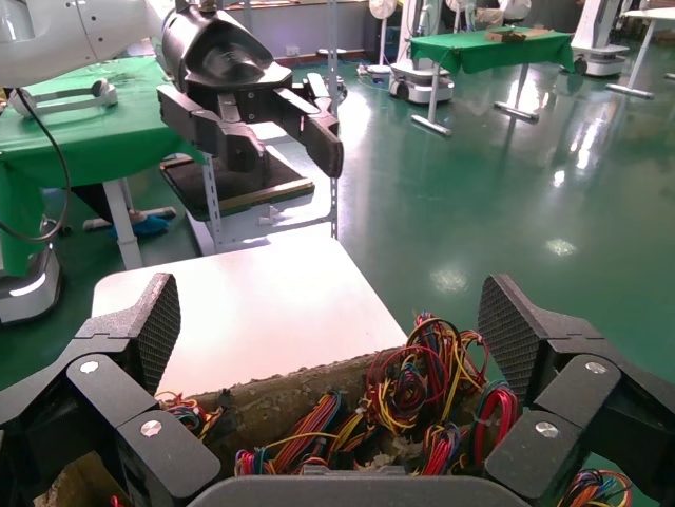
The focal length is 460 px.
estimated depth of the spot at (335, 288) (meters)	1.01
the spot at (188, 278) depth value (meters)	1.03
estimated depth of the spot at (507, 240) (meters)	2.47
the spot at (261, 265) vs the spot at (473, 409) closest	spot at (473, 409)
the spot at (499, 423) distance from viewpoint (meters)	0.42
the spot at (261, 265) / the spot at (188, 278) distance (meters)	0.17
measured depth of the spot at (312, 290) (meters)	1.00
